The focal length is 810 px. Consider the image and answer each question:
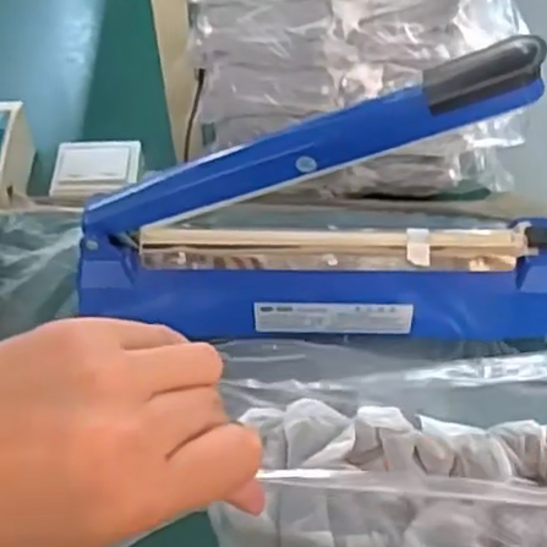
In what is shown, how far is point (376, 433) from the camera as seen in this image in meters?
0.367

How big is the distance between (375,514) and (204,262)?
1.131 feet

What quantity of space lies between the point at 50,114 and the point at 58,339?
1.355 m

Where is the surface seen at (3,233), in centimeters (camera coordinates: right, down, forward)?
(-24.6, -3.8, 77.7)

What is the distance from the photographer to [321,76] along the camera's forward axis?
2.486 feet

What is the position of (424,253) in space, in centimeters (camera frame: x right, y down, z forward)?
(12.3, -1.6, 64.5)

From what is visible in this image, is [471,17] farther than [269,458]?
Yes

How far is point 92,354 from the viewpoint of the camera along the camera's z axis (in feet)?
0.837

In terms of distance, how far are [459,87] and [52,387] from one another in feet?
1.161

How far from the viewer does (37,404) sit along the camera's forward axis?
251 millimetres

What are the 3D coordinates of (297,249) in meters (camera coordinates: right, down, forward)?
(0.021, -0.020, 0.658)

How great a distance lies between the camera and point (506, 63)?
19.71 inches

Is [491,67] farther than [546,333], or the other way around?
[546,333]

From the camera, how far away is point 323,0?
0.716 m

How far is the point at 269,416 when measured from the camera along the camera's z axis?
0.376 meters

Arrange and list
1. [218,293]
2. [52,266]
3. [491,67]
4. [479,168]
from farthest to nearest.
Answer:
[479,168], [52,266], [218,293], [491,67]

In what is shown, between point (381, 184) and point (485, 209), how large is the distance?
113 millimetres

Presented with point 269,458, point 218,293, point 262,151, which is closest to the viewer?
point 269,458

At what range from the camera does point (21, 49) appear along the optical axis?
4.977ft

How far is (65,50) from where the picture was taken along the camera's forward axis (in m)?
1.507

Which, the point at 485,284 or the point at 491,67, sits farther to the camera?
the point at 485,284

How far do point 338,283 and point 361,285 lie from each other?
2.0 cm

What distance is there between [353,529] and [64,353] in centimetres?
15.4
